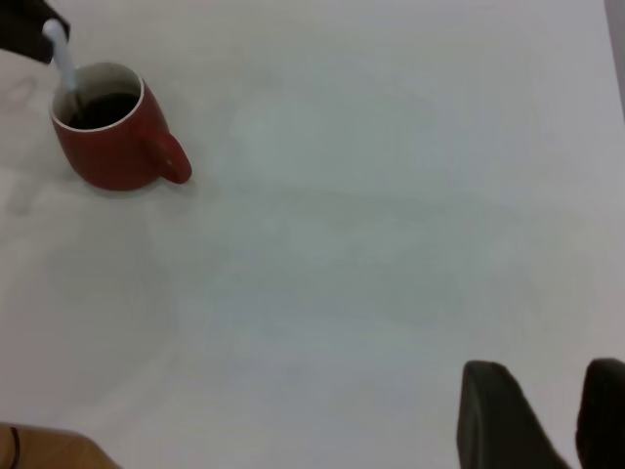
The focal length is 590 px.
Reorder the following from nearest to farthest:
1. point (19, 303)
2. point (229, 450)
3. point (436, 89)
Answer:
point (229, 450)
point (19, 303)
point (436, 89)

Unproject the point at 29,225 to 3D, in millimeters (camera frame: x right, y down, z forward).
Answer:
(-260, -13, 561)

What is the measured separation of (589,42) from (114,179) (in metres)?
0.55

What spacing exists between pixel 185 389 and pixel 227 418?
0.04 metres

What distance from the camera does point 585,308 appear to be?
0.53 m

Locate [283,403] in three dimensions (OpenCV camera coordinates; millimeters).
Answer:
(-19, 133, 484)

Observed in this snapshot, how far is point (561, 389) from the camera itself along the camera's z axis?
0.49m

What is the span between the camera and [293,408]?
482 millimetres

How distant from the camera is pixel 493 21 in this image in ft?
2.30

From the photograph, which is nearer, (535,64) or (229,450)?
(229,450)

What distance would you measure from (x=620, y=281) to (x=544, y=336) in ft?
0.31

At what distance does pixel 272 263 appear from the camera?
54.4 cm

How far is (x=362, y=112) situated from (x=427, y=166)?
3.64 inches

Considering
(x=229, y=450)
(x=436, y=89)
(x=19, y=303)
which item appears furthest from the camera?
(x=436, y=89)

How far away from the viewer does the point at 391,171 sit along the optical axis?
59.4cm

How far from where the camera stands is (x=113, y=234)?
1.830ft

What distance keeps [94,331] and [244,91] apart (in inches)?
11.63

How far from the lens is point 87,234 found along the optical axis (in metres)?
0.56

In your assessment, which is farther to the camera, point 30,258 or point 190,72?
point 190,72

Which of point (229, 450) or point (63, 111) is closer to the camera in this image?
point (229, 450)

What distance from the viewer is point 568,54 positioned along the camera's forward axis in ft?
2.22

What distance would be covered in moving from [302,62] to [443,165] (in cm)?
20.0

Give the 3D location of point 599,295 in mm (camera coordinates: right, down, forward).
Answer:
(260, 50, 533)
